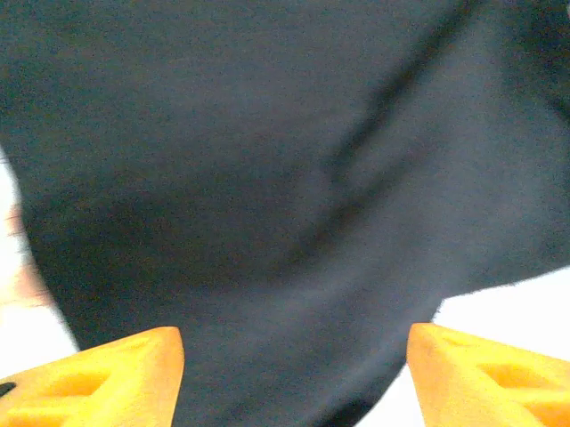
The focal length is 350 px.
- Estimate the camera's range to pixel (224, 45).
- 9.1 inches
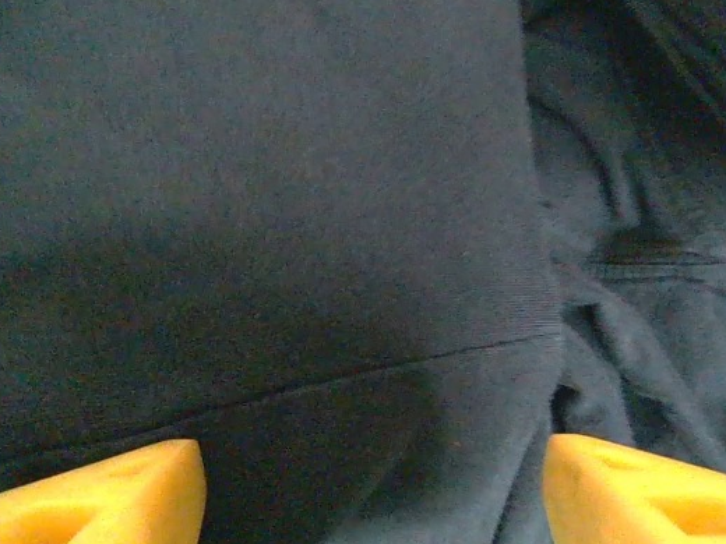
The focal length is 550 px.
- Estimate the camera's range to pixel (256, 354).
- 3.9 inches
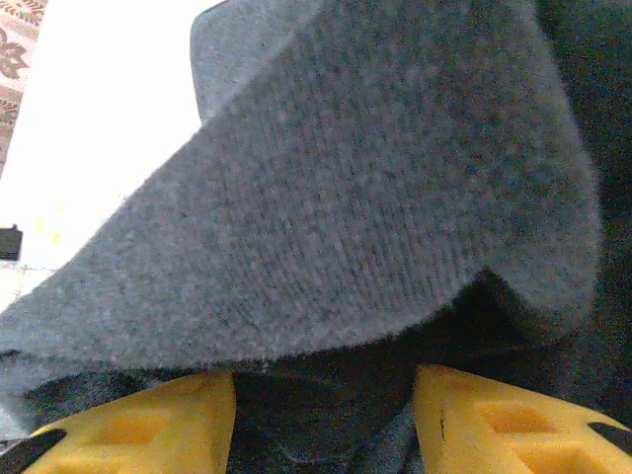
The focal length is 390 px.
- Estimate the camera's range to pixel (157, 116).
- 12.7 inches
